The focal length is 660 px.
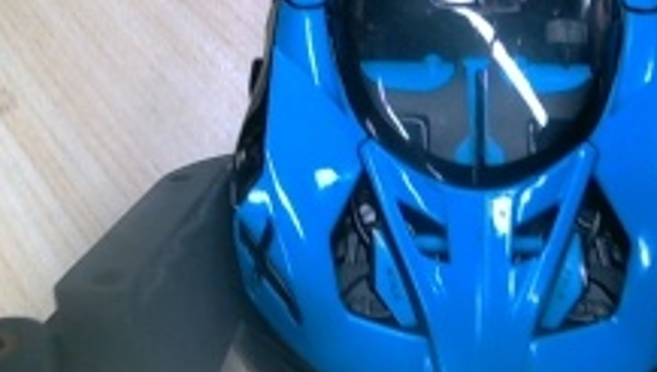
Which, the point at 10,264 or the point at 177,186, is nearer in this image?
the point at 177,186

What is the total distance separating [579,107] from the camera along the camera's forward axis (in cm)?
7.7

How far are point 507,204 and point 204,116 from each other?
0.217ft

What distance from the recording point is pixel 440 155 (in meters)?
0.077

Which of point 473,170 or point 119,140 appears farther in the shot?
point 119,140

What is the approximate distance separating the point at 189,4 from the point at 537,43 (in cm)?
8.3

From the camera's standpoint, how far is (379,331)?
0.265 feet

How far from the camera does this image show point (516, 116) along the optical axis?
0.077 m

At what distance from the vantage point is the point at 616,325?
7.6 centimetres

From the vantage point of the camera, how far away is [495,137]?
0.077 metres

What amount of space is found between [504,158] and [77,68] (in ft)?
0.303

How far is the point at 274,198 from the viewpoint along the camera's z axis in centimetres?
7.8

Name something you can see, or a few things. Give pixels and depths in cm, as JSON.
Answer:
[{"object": "car", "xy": [476, 98], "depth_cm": 7.9}]

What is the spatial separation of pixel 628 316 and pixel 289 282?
0.039 metres

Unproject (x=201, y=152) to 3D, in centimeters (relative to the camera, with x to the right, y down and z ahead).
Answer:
(-2.2, -0.6, 12.1)

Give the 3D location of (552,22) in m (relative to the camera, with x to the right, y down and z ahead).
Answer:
(0.028, -0.021, 0.079)

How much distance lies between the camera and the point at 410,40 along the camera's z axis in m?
0.082

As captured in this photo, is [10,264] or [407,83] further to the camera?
[10,264]
